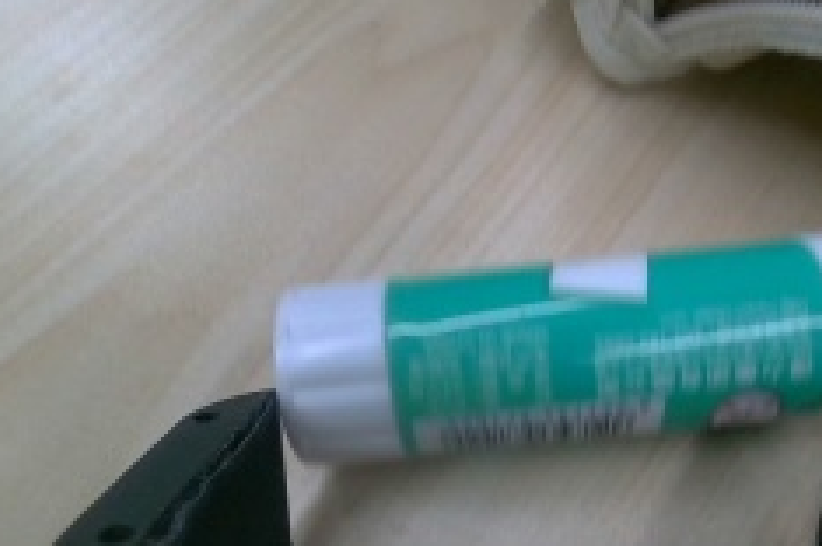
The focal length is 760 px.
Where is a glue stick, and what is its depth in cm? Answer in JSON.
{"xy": [694, 341], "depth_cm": 10.3}
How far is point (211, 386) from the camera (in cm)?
12.5
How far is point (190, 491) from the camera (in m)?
0.07
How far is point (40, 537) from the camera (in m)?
0.12
